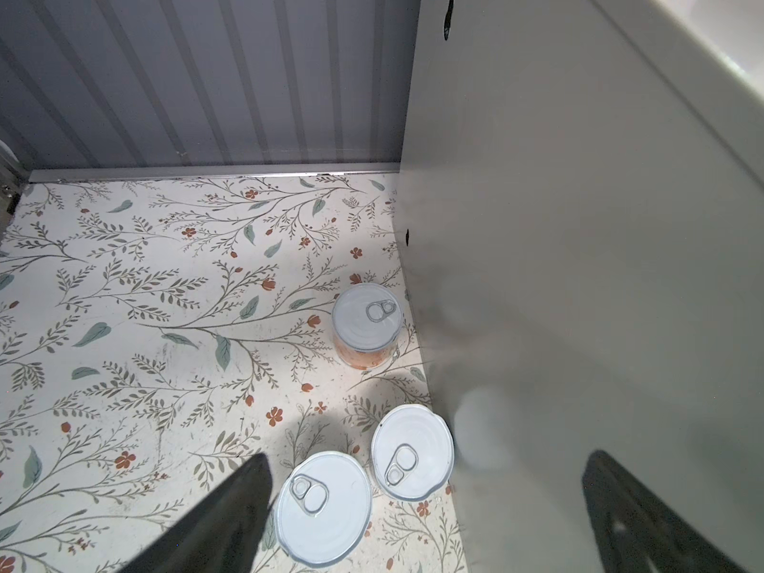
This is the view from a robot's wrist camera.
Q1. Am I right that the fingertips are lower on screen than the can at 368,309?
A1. Yes.

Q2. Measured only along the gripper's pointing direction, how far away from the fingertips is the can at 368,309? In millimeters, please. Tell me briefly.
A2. The can at 368,309: 238 millimetres.

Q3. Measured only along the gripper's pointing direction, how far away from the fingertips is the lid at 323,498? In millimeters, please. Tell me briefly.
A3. The lid at 323,498: 102 millimetres.

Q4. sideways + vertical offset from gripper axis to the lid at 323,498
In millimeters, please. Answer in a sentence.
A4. Move the gripper 83 millimetres to the left and 173 millimetres down.

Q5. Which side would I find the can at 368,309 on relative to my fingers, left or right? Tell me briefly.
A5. I'm going with left.

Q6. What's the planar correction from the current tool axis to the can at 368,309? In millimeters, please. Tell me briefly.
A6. You'd move 60 millimetres to the left and 87 millimetres down.

